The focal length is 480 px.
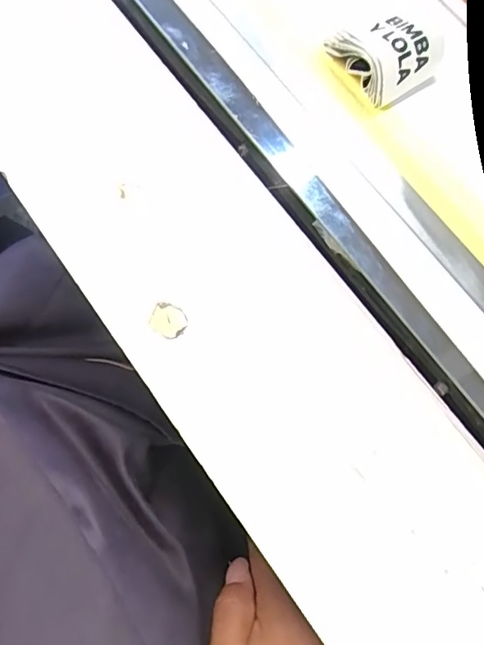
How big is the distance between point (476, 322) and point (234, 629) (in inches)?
7.49

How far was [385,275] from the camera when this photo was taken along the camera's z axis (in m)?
0.236

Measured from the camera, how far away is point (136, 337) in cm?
24.0

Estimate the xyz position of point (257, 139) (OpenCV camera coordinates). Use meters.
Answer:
(0.008, -0.096, 0.253)

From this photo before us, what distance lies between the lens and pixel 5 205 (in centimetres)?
53.7

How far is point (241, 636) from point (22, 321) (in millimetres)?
247

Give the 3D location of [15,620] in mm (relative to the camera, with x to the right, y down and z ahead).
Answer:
(-60, 79, 128)

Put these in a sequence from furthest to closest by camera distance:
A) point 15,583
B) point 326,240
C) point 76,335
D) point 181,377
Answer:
point 76,335, point 326,240, point 181,377, point 15,583

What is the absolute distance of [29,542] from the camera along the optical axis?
0.144 m

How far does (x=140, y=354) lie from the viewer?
0.239m

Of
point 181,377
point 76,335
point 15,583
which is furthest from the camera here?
point 76,335

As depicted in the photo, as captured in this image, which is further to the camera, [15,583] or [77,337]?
[77,337]

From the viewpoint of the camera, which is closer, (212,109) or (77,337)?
(212,109)

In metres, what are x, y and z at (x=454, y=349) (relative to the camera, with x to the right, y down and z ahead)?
(0.103, 0.013, 0.234)

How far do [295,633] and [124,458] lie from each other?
0.120 metres

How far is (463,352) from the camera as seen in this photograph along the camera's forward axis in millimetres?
233

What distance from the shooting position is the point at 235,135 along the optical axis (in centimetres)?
27.6

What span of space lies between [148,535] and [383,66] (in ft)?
0.877

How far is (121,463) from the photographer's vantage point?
0.251m

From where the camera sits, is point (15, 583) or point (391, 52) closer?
point (15, 583)

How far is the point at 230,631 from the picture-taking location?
0.775 ft

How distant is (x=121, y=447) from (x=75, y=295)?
0.456 feet

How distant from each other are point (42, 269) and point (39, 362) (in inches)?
3.36
